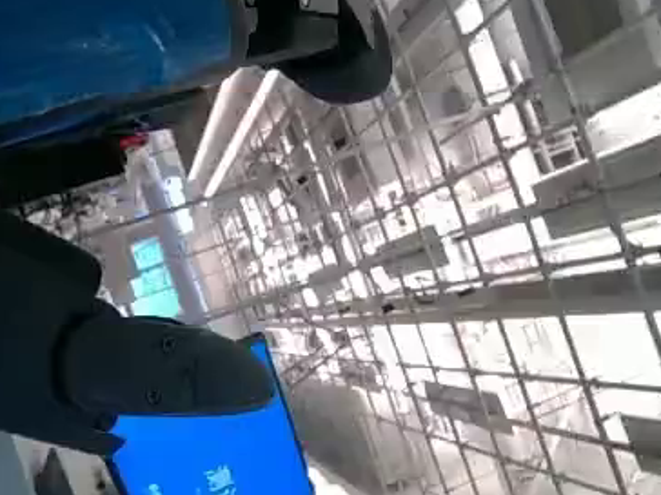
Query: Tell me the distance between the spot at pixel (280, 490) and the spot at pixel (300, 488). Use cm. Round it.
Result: 4 centimetres
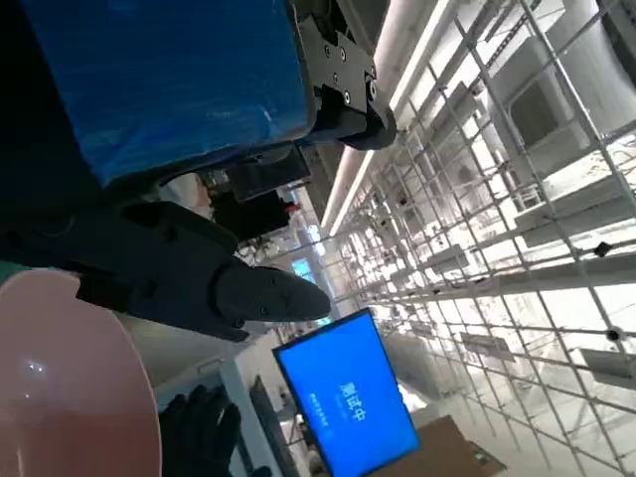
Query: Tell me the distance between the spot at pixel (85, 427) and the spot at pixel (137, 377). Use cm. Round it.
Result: 6 centimetres
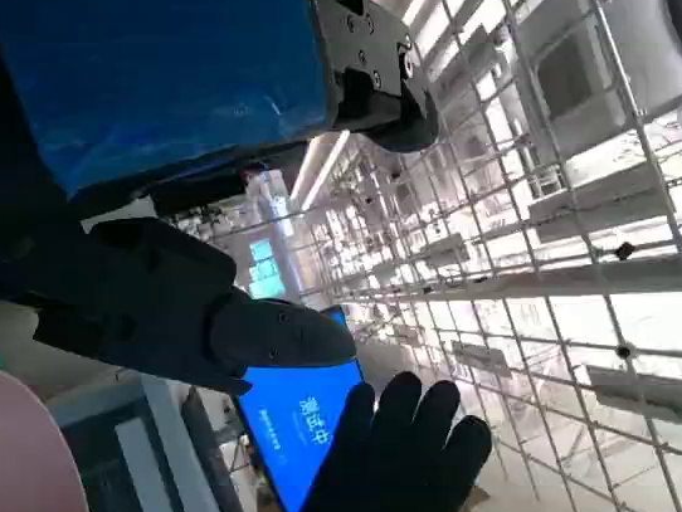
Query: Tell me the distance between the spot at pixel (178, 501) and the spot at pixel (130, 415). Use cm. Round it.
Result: 21 centimetres
